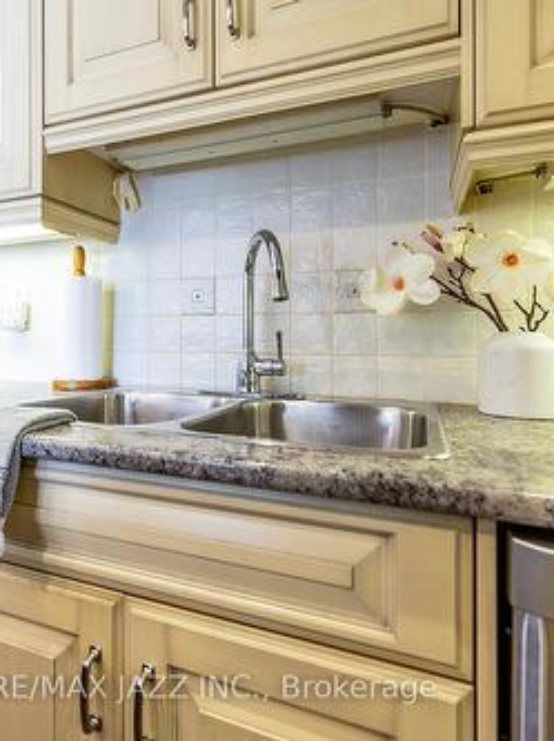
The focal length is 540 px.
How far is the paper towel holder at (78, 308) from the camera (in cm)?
144.0
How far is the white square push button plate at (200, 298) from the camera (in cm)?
139.5
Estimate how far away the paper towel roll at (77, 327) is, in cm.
142.9
